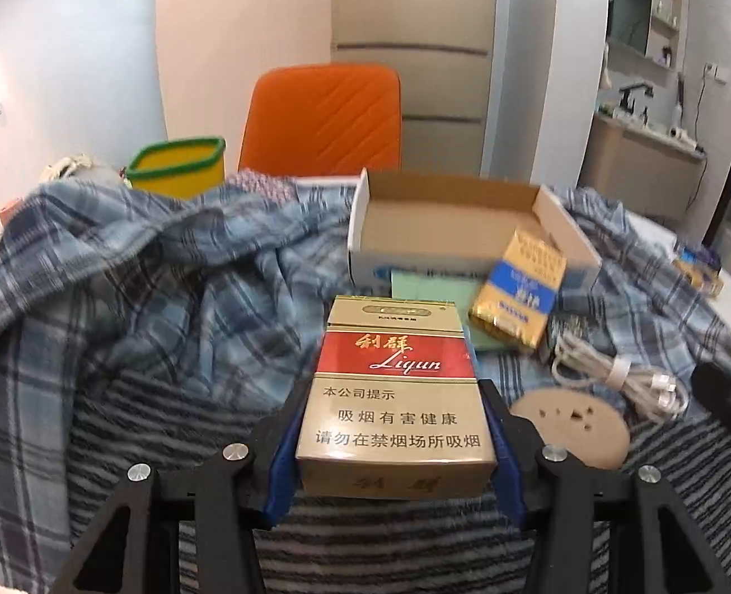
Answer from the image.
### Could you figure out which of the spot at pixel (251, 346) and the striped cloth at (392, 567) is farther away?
The farther one is the spot at pixel (251, 346).

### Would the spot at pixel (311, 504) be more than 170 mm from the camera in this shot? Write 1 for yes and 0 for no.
0

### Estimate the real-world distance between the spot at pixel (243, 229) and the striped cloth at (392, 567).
Close to 309 mm.

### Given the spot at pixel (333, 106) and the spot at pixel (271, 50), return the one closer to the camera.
The spot at pixel (333, 106), it seems.

